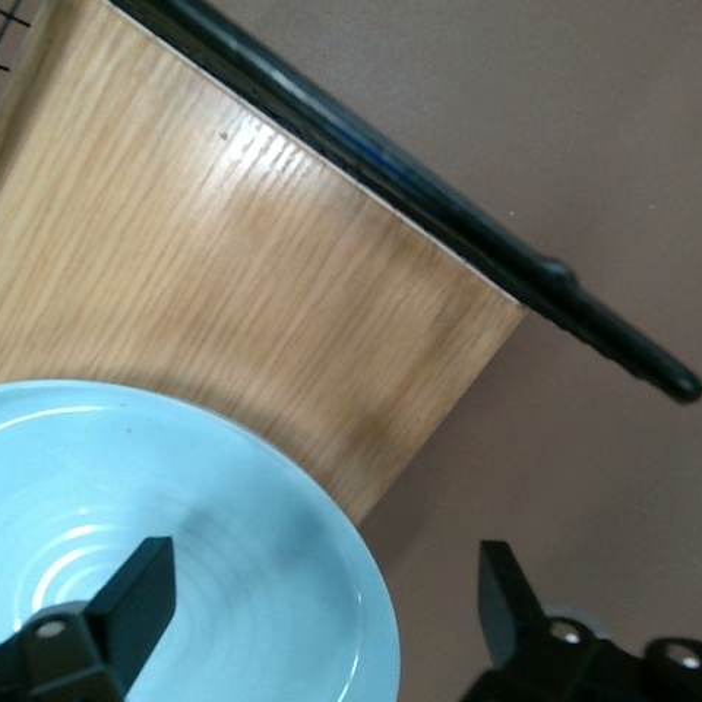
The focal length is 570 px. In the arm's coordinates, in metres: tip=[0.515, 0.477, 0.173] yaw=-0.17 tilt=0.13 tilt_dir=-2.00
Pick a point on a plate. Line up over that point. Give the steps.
Plate: pixel (35, 483)
Going straight down, the gripper lands at: (334, 539)
Error right in the picture ≈ -0.091 m
Error up in the picture ≈ 0.019 m
Picture right, in the arm's axes = (cos(yaw), sin(yaw)) = (cos(-0.17), sin(-0.17)) = (0.986, -0.169)
Picture up, in the arm's axes = (-sin(yaw), cos(yaw)) = (0.169, 0.986)
Move = error right · picture right + error up · picture up = -0.091 · (0.986, -0.169) + 0.019 · (0.169, 0.986) = (-0.087, 0.034) m
New position = tip + move = (0.515, 0.477) + (-0.087, 0.034) = (0.428, 0.511) m
Length of the move = √((-0.087)² + 0.034²) = 0.093 m
Lined up already (within 0.02 m)? 0.093 ≥ 0.02, so no
